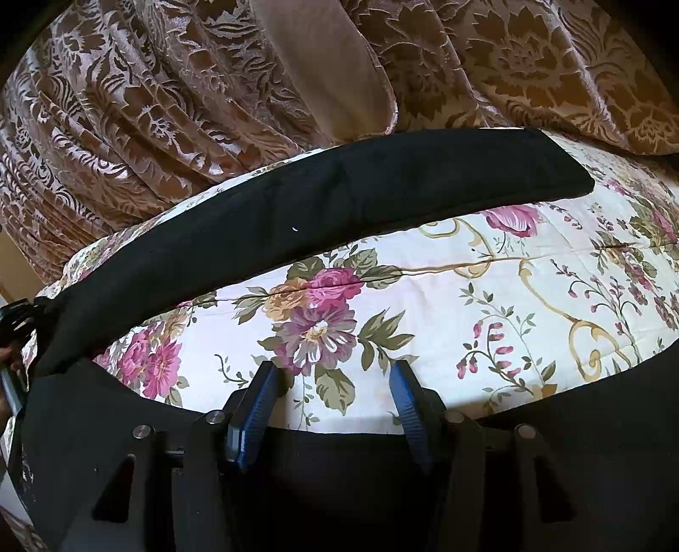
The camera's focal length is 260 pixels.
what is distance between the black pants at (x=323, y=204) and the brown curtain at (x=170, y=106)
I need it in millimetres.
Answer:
approx. 341 millimeters
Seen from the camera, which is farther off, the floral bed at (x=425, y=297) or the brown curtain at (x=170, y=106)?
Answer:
the brown curtain
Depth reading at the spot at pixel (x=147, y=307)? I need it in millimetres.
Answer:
approx. 162 millimeters
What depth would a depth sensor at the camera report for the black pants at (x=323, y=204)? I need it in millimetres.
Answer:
approx. 175 millimeters
